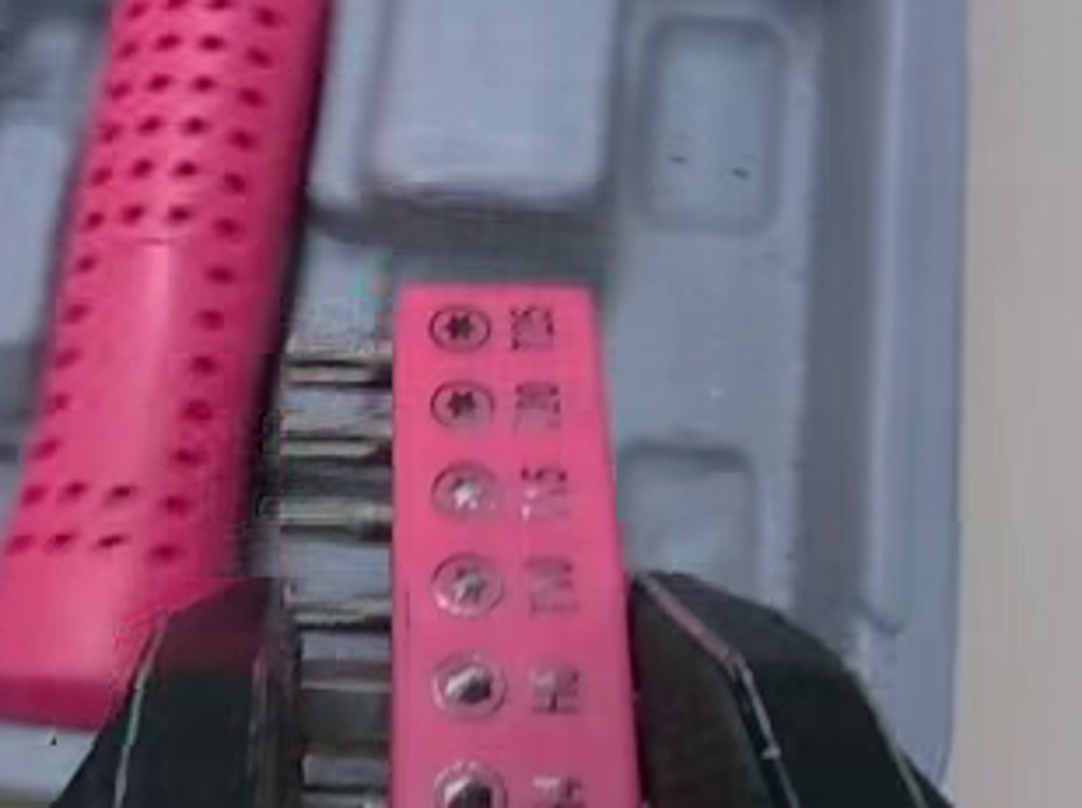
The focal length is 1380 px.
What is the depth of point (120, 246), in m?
0.13
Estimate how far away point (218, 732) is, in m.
0.07
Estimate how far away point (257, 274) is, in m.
0.13
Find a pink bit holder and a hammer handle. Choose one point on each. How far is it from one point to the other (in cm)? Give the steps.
Pink bit holder: at (512, 599), depth ≈ 9.7 cm
Hammer handle: at (145, 260), depth ≈ 12.7 cm
Offset across the image ≈ 4.4 cm
Depth offset = 12.7 − 9.7 = 3.0 cm
Straight-line distance = √(offset across the image² + depth offset²) = √(4.4² + 3.0²) = 5.3 cm
